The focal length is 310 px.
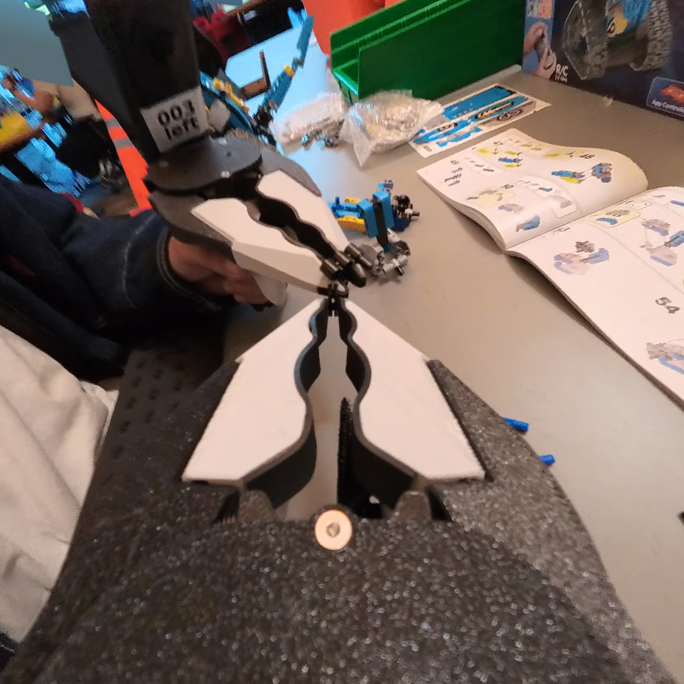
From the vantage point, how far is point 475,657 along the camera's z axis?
0.040 meters

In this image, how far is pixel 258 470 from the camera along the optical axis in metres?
0.065

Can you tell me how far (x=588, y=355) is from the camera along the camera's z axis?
202 millimetres

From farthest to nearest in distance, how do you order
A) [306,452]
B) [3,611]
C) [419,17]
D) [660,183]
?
[419,17] → [660,183] → [3,611] → [306,452]

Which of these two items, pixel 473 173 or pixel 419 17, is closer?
pixel 473 173

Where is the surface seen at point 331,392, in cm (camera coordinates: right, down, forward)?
(-0.9, 3.8, 23.9)

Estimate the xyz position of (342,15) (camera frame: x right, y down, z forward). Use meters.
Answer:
(0.001, -0.660, 0.604)

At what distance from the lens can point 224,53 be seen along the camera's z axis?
95.16 inches

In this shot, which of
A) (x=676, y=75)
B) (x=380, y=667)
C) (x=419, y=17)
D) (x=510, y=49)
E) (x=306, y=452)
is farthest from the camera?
(x=419, y=17)

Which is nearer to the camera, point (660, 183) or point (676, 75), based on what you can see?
point (660, 183)

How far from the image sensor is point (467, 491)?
0.062 m

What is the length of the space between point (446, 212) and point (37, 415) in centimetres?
39.7

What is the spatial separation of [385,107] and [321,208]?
355mm

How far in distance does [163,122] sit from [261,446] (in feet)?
0.698

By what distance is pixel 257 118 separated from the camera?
1.526 feet

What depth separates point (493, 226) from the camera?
10.65 inches

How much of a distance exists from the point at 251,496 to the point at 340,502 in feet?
0.467

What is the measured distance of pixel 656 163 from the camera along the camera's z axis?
0.921 feet

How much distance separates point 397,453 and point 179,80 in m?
0.224

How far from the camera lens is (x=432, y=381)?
8.8cm

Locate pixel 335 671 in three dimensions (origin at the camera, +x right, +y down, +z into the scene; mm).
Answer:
(-1, 41, 39)

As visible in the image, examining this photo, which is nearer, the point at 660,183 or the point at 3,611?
the point at 3,611
